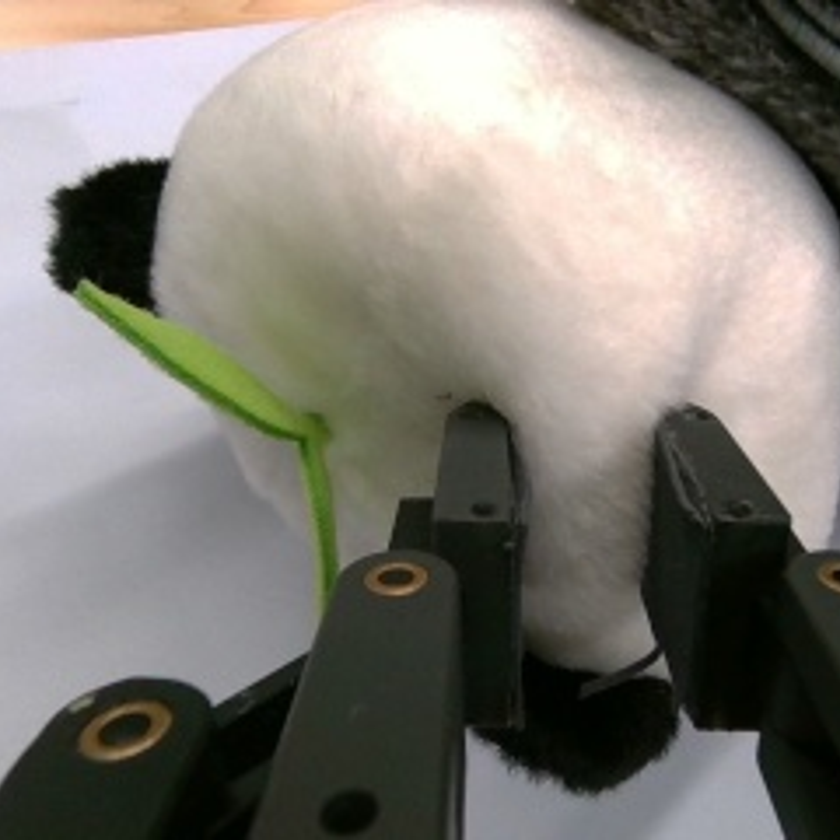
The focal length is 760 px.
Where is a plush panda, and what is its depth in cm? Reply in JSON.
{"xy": [467, 211], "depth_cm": 10.7}
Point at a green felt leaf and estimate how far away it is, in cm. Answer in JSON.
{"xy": [183, 355], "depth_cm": 10.6}
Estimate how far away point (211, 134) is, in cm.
10.0
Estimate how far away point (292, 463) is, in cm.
13.1
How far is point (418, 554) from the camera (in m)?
0.072
